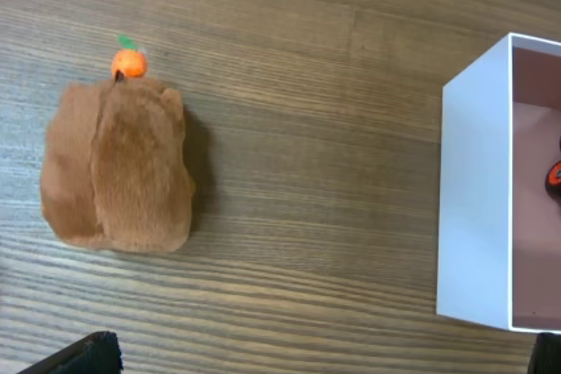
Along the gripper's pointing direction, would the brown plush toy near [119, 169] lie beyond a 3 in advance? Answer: yes
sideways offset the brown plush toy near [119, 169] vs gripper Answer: 10.7 cm to the left
